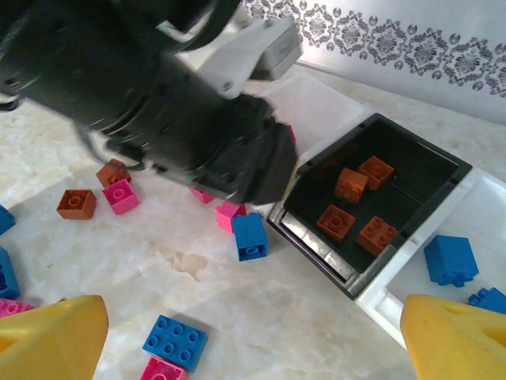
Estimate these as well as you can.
If y coordinates were measured upward from the bottom edge of the photo, which of the blue brick at pixel (x=172, y=340) or the pink lego at pixel (x=122, y=198) would have the larger y?

the pink lego

Were the photo printed and hung upside down on a wall, which of the orange-brown lego at pixel (x=376, y=233) or the blue brick at pixel (x=172, y=340) would be seen nearer the ceiling?

the blue brick

Would sliding the blue lego at pixel (x=448, y=253) leftward in the image start closing the horizontal gap to the pink lego at pixel (x=122, y=198)?

yes

If motion from the pink lego at pixel (x=122, y=198)'s position to the orange-brown lego at pixel (x=376, y=233)'s position continued one more equal step, would it end up to the right or left of the orange-brown lego at pixel (x=376, y=233)?

right

Pushing the blue lego at pixel (x=448, y=253) from its right side in the image, would it travel toward the middle or the edge of the photo?

the middle

Does the blue brick at pixel (x=172, y=340) lie within pixel columns width / 2 to width?

no

